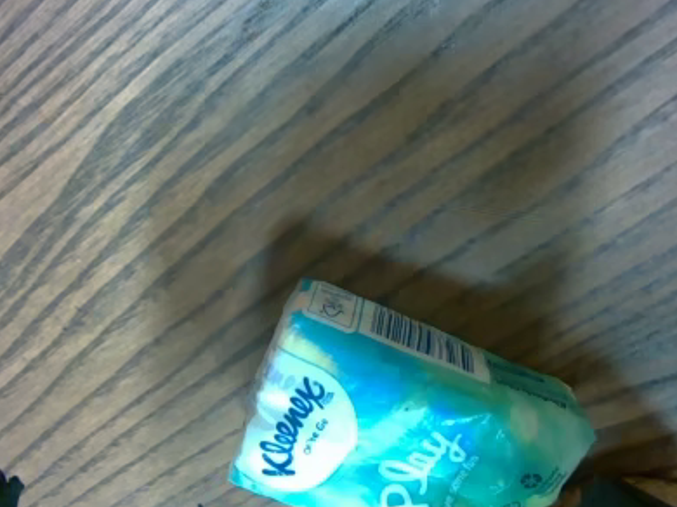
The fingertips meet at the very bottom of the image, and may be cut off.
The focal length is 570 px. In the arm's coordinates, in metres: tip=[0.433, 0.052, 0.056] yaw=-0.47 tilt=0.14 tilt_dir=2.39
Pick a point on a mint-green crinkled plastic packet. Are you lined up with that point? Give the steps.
Mint-green crinkled plastic packet: pixel (414, 438)
Spot straight below the gripper: (330, 398)
Gap right in the image ≈ 0.019 m
Gap up in the image ≈ -0.008 m
Image right, in the arm's axes = (cos(yaw), sin(yaw)) = (cos(-0.47), sin(-0.47)) = (0.892, -0.453)
Image up, in the arm's axes = (-sin(yaw), cos(yaw)) = (0.453, 0.892)
Move = gap right × image right + gap up × image up = 0.019 × (0.892, -0.453) + (-0.008) × (0.453, 0.892) = (0.013, -0.016) m
Goal = tip + move = (0.433, 0.052) + (0.013, -0.016) = (0.446, 0.036) m
Distance to move = √(0.013² + (-0.016)²) = 0.021 m
Lined up (within 0.02 m)? 0.021 ≥ 0.02, so no
